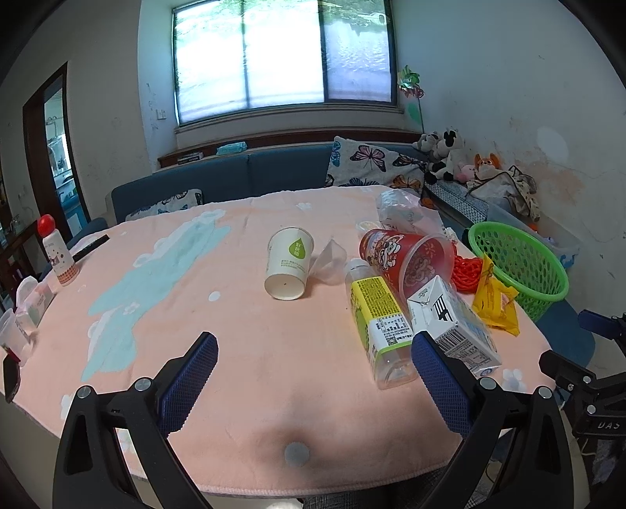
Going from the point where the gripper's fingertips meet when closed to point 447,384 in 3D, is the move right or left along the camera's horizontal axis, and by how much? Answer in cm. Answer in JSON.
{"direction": "right", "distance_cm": 5.0}

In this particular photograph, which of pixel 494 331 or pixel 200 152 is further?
pixel 200 152

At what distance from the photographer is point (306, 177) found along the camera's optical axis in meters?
1.348

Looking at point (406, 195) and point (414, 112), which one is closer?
point (406, 195)

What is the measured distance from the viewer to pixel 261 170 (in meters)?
1.314

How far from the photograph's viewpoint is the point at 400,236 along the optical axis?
271mm

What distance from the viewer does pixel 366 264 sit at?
0.999ft

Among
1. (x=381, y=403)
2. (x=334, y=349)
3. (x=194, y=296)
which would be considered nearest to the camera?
(x=381, y=403)

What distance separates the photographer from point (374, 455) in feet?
0.499

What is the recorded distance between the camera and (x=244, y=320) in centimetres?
29.3

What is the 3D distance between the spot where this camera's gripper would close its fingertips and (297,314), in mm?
171

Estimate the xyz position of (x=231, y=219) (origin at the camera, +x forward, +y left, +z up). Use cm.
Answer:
(55.1, 19.4, 11.1)

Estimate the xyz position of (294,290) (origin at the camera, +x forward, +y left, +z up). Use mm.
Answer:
(311, 23, -32)

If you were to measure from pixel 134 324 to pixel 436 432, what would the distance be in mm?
407

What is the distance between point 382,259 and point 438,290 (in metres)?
0.100

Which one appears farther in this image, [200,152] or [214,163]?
[200,152]

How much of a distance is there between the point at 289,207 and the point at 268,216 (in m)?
0.069

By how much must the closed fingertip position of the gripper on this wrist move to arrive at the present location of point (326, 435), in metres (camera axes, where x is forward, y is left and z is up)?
(0.042, -0.013, -0.113)

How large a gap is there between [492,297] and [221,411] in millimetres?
347

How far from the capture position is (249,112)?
1698mm

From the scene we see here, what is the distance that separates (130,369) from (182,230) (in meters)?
0.391

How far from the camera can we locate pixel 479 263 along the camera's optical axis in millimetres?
283

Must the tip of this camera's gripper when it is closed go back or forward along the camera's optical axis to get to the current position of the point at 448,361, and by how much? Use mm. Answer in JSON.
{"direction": "back", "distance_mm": 51}

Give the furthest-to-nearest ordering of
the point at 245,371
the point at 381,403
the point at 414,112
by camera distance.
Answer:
the point at 414,112, the point at 245,371, the point at 381,403

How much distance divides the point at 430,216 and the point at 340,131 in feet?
4.974

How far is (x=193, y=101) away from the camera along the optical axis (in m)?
1.606

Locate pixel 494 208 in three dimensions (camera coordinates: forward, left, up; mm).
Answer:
(757, -746, 235)
